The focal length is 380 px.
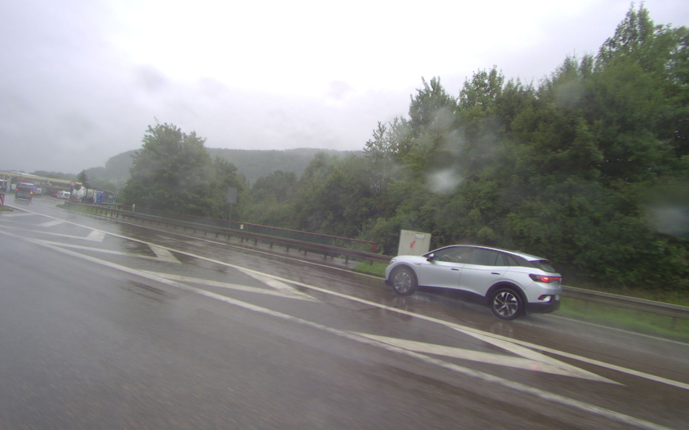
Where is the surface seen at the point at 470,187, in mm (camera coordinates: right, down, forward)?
(6631, -1379, 20142)

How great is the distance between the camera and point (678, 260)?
12.9m

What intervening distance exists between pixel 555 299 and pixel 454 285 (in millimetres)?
2274

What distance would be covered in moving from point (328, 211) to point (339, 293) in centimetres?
5639

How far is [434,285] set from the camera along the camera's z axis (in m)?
9.83

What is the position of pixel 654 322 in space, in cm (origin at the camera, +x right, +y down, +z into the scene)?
(845, 282, 1018)

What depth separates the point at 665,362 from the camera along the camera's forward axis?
6.56m

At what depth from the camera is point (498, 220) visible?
19.1m

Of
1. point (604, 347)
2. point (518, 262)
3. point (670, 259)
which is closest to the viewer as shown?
point (604, 347)

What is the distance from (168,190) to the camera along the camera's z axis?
3622 cm

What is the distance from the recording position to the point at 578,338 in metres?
7.77

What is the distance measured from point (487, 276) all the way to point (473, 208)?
37.7 feet

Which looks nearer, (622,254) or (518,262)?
(518,262)

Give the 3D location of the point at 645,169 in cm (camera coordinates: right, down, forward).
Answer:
(1388, -200, 1750)

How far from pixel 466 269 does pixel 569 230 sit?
8.20 metres

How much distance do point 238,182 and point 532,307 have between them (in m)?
45.0

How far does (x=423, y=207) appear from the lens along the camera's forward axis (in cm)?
2071

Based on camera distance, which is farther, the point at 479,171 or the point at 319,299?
the point at 479,171

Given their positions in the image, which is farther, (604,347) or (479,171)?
(479,171)

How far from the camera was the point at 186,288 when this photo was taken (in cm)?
766

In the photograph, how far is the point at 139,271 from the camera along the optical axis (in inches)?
351

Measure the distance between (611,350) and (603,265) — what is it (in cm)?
949

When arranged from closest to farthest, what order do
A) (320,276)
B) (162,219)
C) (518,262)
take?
(518,262) < (320,276) < (162,219)
